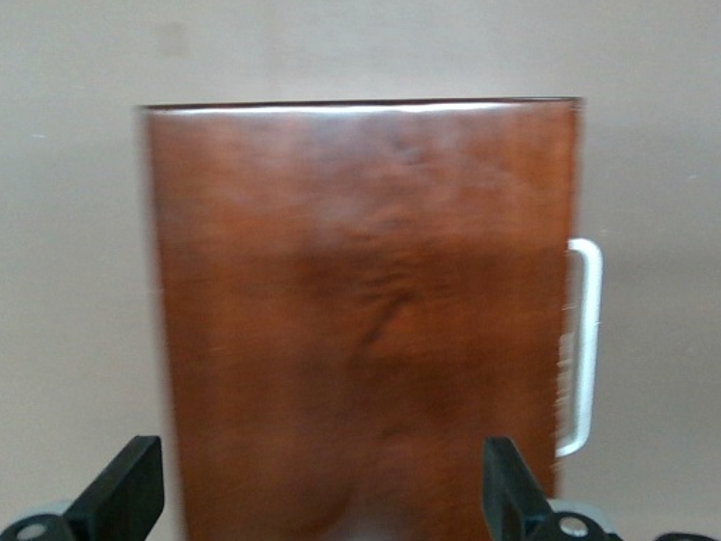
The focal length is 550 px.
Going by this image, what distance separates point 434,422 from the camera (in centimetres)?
35.3

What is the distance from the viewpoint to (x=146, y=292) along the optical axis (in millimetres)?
562

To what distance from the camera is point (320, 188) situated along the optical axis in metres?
0.321

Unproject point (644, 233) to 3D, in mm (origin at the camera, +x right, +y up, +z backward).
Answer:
(275, 36, -523)

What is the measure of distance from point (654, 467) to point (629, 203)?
28.3cm

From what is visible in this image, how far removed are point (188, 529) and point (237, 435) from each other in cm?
8.3

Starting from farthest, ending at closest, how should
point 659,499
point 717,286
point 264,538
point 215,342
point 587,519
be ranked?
1. point 659,499
2. point 717,286
3. point 264,538
4. point 215,342
5. point 587,519

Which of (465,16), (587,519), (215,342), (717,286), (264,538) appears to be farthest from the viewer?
(717,286)

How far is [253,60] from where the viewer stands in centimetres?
50.6

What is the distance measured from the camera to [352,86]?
1.663ft

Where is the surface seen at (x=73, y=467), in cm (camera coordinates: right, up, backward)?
(-32.2, -22.1, -61.2)

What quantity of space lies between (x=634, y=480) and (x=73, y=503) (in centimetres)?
60.8

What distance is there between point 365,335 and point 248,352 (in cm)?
7.5

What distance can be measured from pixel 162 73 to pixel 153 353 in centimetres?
28.7

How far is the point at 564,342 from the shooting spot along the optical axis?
338mm

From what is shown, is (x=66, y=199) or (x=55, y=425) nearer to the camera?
(x=66, y=199)

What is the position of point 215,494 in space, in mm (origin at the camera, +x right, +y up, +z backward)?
(-99, -152, -374)

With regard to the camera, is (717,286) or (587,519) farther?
(717,286)

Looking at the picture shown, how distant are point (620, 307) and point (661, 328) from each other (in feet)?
0.155

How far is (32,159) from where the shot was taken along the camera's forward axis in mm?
536

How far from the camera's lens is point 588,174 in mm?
513

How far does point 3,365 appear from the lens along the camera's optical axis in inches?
23.17
